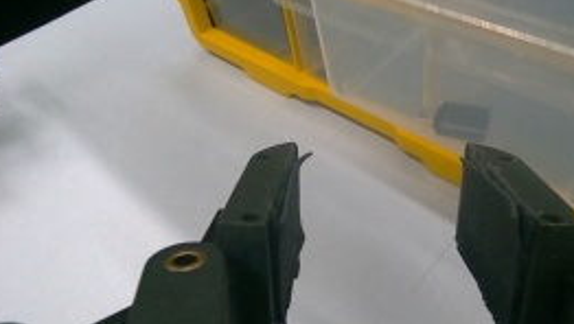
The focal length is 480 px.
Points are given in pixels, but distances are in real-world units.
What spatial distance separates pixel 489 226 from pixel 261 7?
321mm

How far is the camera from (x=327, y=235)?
305mm

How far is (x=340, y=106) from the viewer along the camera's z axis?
358 mm

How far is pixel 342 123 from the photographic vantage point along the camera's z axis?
14.57 inches

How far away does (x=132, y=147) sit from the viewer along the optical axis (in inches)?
15.68

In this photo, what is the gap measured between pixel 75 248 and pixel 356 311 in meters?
0.20

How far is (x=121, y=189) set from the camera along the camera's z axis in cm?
36.9

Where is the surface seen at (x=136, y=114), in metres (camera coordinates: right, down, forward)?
(-0.126, -0.040, 0.427)

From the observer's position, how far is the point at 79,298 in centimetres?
31.0

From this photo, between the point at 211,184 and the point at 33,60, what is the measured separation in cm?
28.9

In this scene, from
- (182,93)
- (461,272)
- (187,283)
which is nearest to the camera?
(187,283)

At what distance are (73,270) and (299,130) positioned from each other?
183 millimetres

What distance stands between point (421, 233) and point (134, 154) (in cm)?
23.3

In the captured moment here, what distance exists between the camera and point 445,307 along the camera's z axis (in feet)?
0.84

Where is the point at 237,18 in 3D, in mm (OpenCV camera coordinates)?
(-40, -121, 412)

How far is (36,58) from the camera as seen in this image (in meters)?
0.52

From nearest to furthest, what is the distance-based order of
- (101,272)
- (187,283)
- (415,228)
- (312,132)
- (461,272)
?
(187,283) < (461,272) < (415,228) < (101,272) < (312,132)

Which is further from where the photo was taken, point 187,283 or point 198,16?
point 198,16

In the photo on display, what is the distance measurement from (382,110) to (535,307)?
5.14 inches

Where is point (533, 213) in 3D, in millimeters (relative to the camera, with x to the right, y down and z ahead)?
(40, 8, 72)

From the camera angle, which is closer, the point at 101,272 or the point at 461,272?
the point at 461,272

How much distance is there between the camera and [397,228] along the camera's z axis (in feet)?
0.97

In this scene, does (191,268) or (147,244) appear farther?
(147,244)
